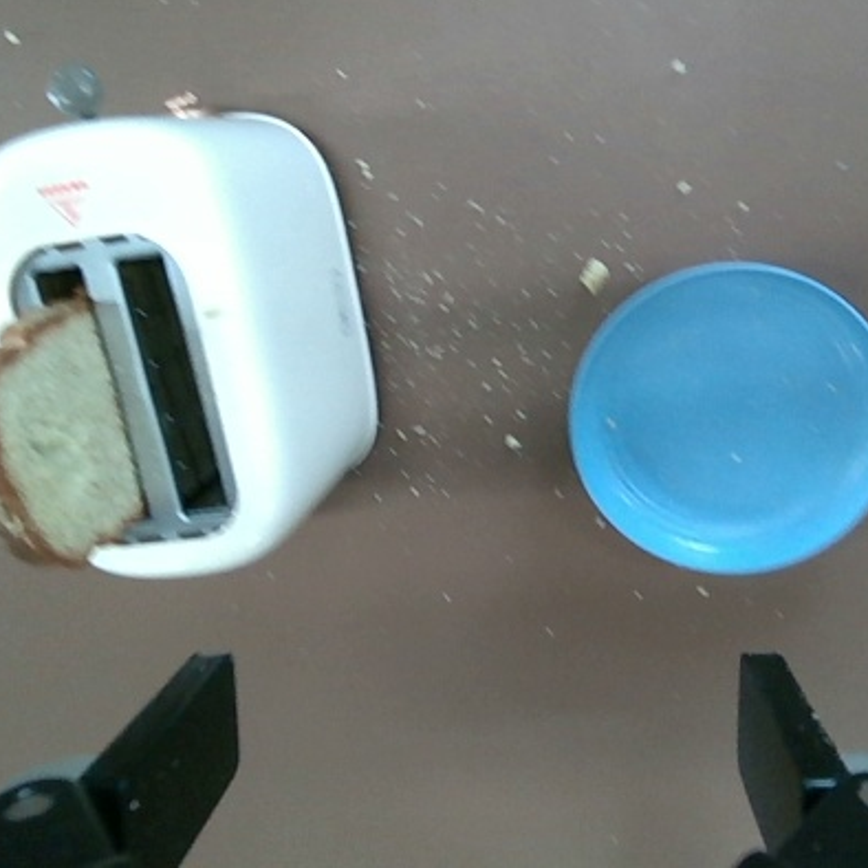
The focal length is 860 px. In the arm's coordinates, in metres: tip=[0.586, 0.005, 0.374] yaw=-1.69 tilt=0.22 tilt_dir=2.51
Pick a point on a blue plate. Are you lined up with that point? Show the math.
Blue plate: pixel (736, 415)
Where the gripper would land: (592, 282)
Error right in the image: about 0.089 m
Error up in the image: about -0.083 m
Image right, in the arm's axes = (cos(yaw), sin(yaw)) = (cos(-1.69), sin(-1.69)) = (-0.119, -0.993)
Image up, in the arm's axes = (-sin(yaw), cos(yaw)) = (0.993, -0.119)
Move = error right * image right + error up * image up = 0.089 * (-0.119, -0.993) + (-0.083) * (0.993, -0.119) = (-0.093, -0.079) m
New position = tip + move = (0.586, 0.005) + (-0.093, -0.079) = (0.493, -0.074) m
Length of the move = sqrt((-0.093)^2 + (-0.079)^2) = 0.122 m
Lined up (within 0.02 m)? 0.122 >= 0.02, so no
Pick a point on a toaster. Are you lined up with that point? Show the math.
Toaster: pixel (197, 230)
Where the gripper would land: (592, 282)
Error right in the image: about -0.167 m
Error up in the image: about 0.056 m
Image right, in the arm's axes = (cos(yaw), sin(yaw)) = (cos(-1.69), sin(-1.69)) = (-0.119, -0.993)
Image up, in the arm's axes = (-sin(yaw), cos(yaw)) = (0.993, -0.119)
Move = error right * image right + error up * image up = -0.167 * (-0.119, -0.993) + 0.056 * (0.993, -0.119) = (0.075, 0.159) m
New position = tip + move = (0.586, 0.005) + (0.075, 0.159) = (0.661, 0.164) m
Length of the move = sqrt(0.075^2 + 0.159^2) = 0.176 m
Lined up (within 0.02 m)? 0.176 >= 0.02, so no
